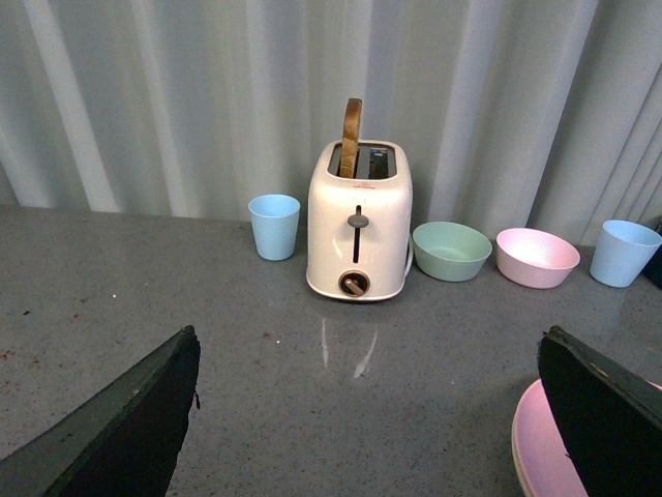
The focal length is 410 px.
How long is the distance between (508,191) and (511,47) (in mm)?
211

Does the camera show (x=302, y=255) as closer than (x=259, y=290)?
No

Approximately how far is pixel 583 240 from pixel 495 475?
1.670 feet

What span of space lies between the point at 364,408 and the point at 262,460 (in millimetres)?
110

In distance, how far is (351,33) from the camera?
57.4cm

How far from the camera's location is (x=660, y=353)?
0.494m

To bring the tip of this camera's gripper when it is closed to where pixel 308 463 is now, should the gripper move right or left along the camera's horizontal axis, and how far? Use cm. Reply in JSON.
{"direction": "left", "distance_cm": 2.8}

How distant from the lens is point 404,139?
0.678m

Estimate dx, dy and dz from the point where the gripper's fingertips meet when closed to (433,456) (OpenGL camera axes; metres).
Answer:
(0.084, -0.160, -0.268)

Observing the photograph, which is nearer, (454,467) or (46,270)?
(454,467)

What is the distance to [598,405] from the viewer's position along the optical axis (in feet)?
0.262

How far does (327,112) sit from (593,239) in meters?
0.501

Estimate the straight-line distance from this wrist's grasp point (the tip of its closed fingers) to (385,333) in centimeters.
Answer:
42.0

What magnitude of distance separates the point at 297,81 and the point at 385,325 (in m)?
0.396

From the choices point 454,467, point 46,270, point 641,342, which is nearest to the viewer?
point 454,467

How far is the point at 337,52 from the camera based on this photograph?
60.1 centimetres

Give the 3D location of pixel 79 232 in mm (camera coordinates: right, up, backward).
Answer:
(-438, 39, -713)

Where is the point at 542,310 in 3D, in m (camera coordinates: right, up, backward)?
(0.289, -0.076, -0.561)

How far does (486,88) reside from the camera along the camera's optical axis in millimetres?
614

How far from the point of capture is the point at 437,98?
62.0 centimetres

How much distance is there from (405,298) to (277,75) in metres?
0.379

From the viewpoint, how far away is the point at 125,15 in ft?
1.943

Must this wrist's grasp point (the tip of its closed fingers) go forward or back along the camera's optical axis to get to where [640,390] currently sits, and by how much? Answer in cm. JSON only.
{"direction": "back", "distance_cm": 2.7}

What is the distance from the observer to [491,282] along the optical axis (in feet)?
2.013

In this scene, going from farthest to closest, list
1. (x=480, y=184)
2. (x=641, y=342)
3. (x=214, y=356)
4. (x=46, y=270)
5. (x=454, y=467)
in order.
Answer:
(x=480, y=184) > (x=46, y=270) > (x=641, y=342) > (x=214, y=356) > (x=454, y=467)

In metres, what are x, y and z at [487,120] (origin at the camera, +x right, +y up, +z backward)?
(0.247, 0.210, -0.645)

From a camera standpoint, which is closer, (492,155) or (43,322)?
(43,322)
